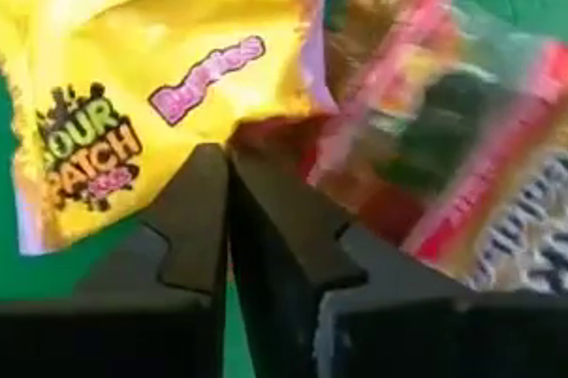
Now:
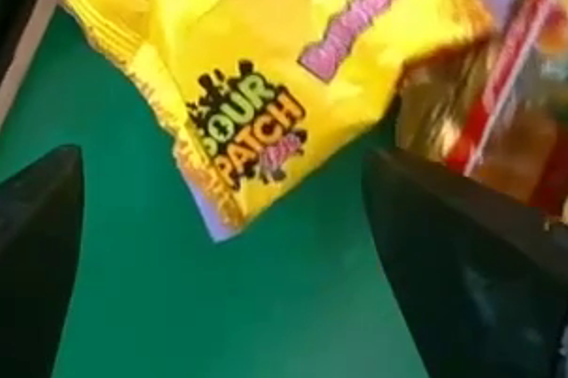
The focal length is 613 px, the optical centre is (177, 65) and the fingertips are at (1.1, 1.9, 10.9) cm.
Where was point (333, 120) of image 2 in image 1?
[166, 163]
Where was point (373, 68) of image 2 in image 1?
[215, 122]
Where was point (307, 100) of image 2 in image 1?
[147, 138]
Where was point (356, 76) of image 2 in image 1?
[199, 126]
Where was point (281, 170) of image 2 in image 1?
[106, 200]
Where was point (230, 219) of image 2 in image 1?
[46, 236]
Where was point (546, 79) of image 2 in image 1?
[378, 135]
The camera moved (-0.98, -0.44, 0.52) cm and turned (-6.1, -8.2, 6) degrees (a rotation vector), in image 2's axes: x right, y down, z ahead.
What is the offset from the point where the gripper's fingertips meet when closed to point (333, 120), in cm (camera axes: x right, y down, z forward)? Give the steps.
Same point in image 1: (166, 163)
Lens distortion: small
With the camera's turn undone = (166, 163) rotated by (6.1, 8.2, -6) degrees = (261, 94)
Shift in x = 261 - 333 = -72 px
Pixels from centre = 261 - 177 = 84 px
Depth = (focal length * move right - pixels from centre * move ahead) / shift = (613 * (-0.98) - 84 * 0.52) / (-72) = (-600.74 - 43.68) / (-72) = -644.42 / (-72) = 9.0 cm
Right of the camera = (x - centre x) * depth / focal length = (333 - 177) * 9.0 / 613 = 2.3 cm
Down from the camera = (y - centre y) * depth / focal length = (120 - 65) * 9.0 / 613 = 0.8 cm
Offset = (right, down, depth) - fingertips = (2.3, 0.8, 9.0) - (1.1, 1.9, 10.9) = (1.2, -1.1, -1.9) cm
Would the fingertips close on that exact spot? maybe
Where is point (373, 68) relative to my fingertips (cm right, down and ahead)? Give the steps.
Same point in image 1: (215, 122)
Lens distortion: small
With the camera's turn undone = (215, 122) rotated by (6.1, 8.2, -6) degrees = (307, 48)
Shift in x = 307 - 373 = -66 px
Pixels from centre = 307 - 177 = 130 px
Depth = (focal length * move right - pixels from centre * move ahead) / shift = (613 * (-0.98) - 130 * 0.52) / (-66) = (-600.74 - 67.6) / (-66) = -668.34 / (-66) = 10.1 cm
Right of the camera = (x - centre x) * depth / focal length = (373 - 177) * 10.1 / 613 = 3.2 cm
Down from the camera = (y - centre y) * depth / focal length = (68 - 65) * 10.1 / 613 = 0.0 cm
Offset = (right, down, depth) - fingertips = (3.2, 0.0, 10.1) - (1.1, 1.9, 10.9) = (2.1, -1.9, -0.8) cm
Would the fingertips close on that exact spot? no
